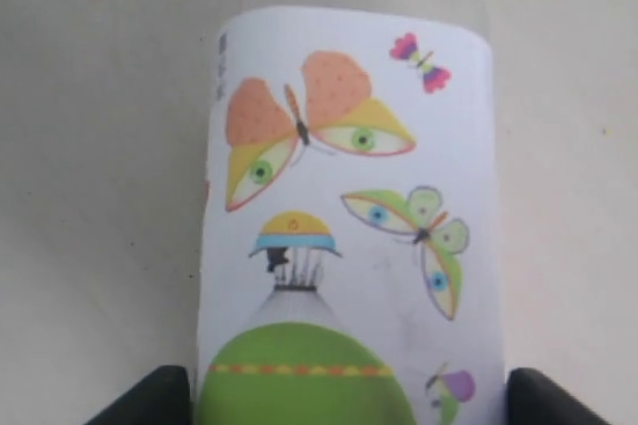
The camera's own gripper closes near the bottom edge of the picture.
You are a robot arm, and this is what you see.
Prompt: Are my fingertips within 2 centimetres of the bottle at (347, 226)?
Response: no

